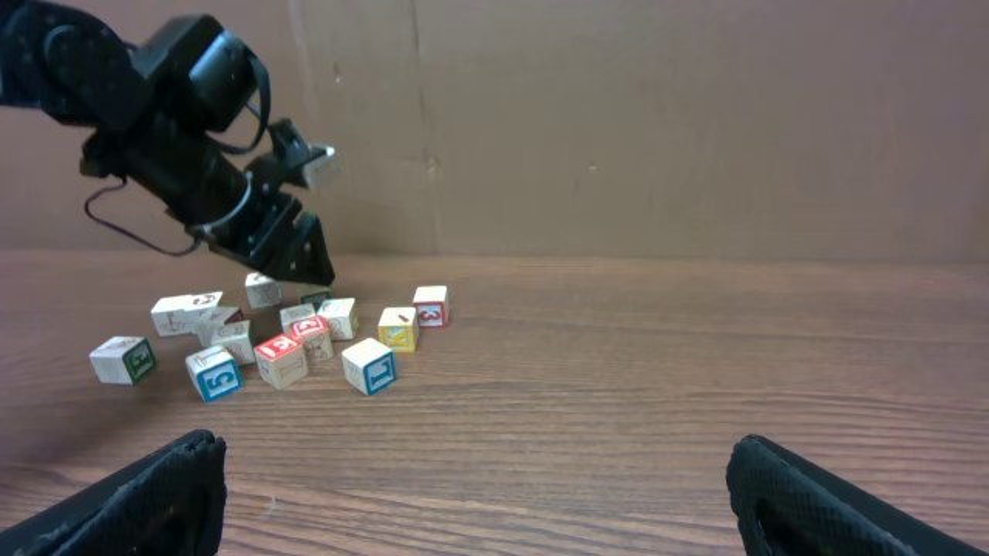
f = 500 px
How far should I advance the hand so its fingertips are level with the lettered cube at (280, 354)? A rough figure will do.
~27 cm
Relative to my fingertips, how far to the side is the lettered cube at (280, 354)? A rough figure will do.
17 cm to the left
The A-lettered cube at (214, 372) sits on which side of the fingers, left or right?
left
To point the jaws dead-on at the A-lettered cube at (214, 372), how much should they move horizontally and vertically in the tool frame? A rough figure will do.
22 cm to the left and 17 cm down
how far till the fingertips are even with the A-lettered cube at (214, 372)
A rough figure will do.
~26 cm
